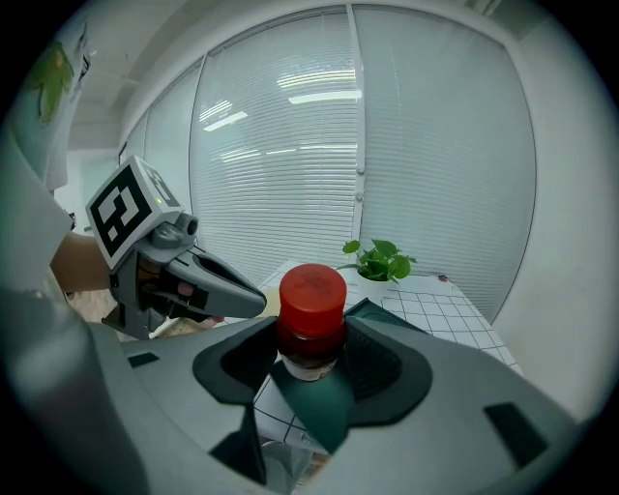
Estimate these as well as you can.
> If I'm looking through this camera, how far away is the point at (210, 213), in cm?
84.3
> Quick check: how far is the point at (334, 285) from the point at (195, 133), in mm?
1303
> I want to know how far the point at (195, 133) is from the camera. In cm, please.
69.9
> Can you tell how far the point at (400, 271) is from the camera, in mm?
368
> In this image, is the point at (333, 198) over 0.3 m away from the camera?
Yes
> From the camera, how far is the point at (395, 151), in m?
0.479
